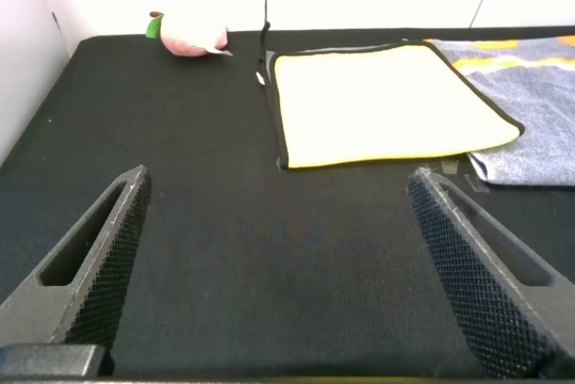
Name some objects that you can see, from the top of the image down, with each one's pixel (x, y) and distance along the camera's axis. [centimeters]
1. pink plush toy: [183, 33]; 55.6 cm
2. yellow cloth: [403, 101]; 49.0 cm

